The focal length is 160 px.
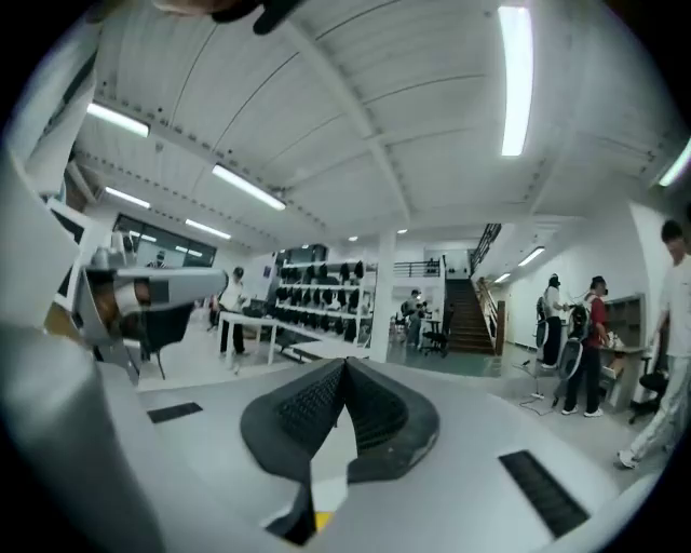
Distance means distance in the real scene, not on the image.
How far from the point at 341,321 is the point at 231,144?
2944 mm

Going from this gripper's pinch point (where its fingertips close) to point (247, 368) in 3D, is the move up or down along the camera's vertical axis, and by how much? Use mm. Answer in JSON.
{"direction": "down", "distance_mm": 1333}

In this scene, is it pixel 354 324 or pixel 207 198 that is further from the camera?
pixel 207 198

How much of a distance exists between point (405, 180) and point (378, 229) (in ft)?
3.530

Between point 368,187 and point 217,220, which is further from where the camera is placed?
point 217,220

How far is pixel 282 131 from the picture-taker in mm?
1425

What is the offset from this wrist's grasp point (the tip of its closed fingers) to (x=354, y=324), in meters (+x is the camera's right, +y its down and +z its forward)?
(0.136, 0.637, 2.180)

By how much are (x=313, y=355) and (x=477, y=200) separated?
10.241 feet

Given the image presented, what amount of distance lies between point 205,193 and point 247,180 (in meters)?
1.722

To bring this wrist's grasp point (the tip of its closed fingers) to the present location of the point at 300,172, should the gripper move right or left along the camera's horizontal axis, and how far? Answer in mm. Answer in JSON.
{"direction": "left", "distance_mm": 547}

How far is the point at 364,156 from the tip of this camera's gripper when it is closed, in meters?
2.252

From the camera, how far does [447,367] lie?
224.0cm

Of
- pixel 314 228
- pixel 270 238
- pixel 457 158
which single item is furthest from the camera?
pixel 270 238

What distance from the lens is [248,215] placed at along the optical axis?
3340 mm

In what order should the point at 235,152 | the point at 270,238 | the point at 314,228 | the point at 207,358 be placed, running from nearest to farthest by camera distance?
the point at 235,152
the point at 207,358
the point at 314,228
the point at 270,238

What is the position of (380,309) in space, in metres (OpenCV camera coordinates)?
(0.575, 0.541, 2.625)

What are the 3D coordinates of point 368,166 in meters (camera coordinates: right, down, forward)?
(0.302, -1.444, 1.891)

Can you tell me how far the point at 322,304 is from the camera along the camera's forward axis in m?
2.747

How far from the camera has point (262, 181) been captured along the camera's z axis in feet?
7.499

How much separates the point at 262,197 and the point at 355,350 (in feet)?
7.963

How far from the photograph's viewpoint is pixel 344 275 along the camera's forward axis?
2.560 m

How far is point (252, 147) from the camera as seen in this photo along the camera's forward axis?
1616 millimetres

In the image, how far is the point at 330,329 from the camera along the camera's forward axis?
2.532 m

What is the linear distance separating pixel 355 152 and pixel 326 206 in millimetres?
1432

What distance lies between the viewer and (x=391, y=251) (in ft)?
9.083

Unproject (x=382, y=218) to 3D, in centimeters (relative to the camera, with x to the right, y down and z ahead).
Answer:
(70.4, -110.4, 295.6)

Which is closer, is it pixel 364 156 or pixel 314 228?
pixel 364 156
